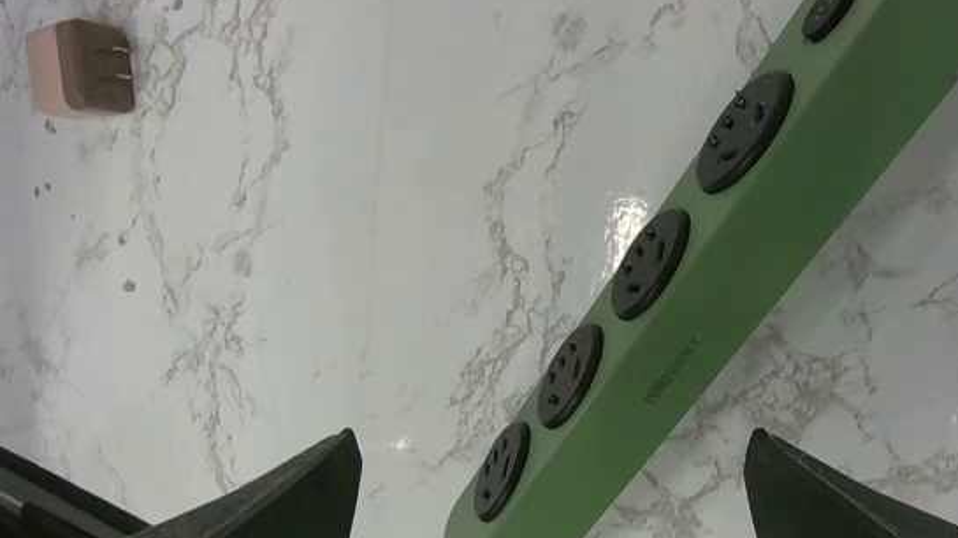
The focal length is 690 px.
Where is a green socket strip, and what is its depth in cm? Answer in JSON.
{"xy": [904, 7], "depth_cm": 15.4}
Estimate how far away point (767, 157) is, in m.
0.17
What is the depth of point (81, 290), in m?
0.40
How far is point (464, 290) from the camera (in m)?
0.28
